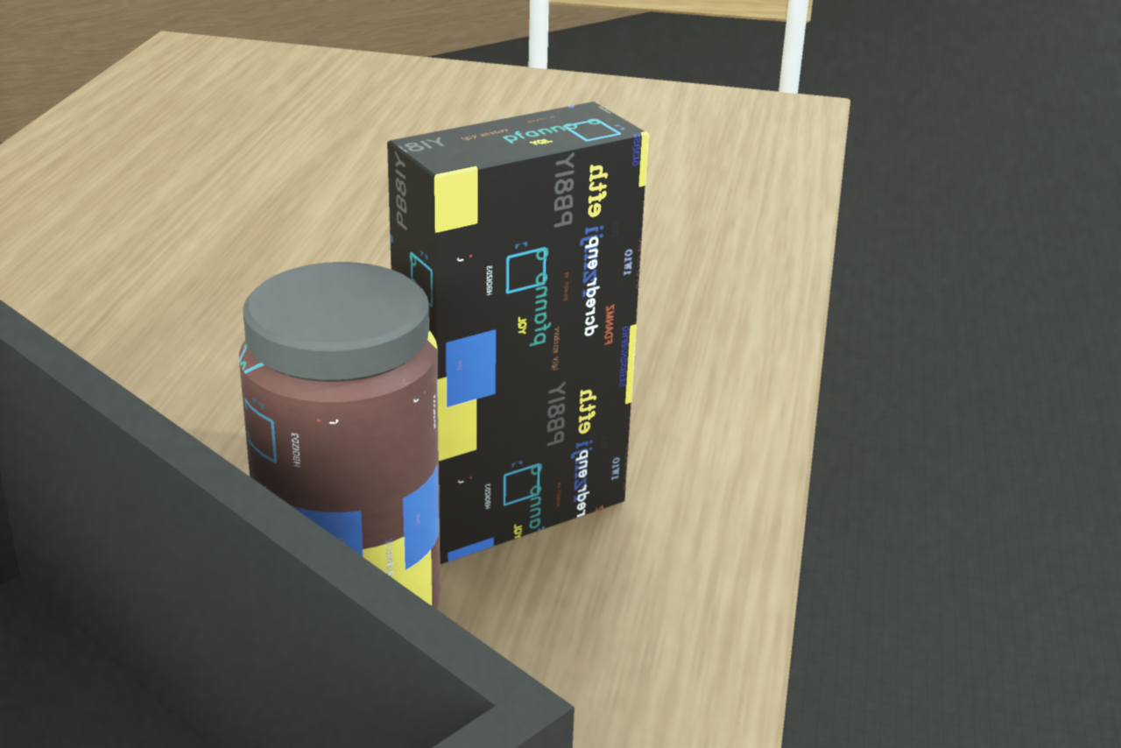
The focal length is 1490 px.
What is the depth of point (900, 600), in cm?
205.1
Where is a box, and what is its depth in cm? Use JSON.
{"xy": [525, 311], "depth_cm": 57.2}
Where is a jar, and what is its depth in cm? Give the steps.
Position in the image: (348, 411)
Edge pixels: (246, 437), (438, 434)
Size in the image = √((438 - 246)² + (437 - 434)²) = 192 px
Physical size ≈ 6.7 cm
Depth = focal length × physical size / size in the image = 1490 × 6.7 / 192 = 52.0 cm
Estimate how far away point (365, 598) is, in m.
0.404
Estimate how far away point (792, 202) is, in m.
0.933
